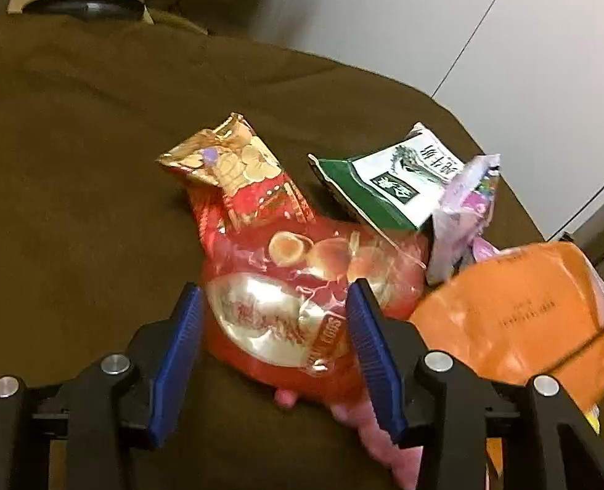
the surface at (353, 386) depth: 13.3 centimeters.
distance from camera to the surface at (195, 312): 10.9 centimeters.
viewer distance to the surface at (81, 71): 18.8 centimeters.
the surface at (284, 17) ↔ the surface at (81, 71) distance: 121.9 centimeters.
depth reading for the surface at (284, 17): 117.8 centimeters.
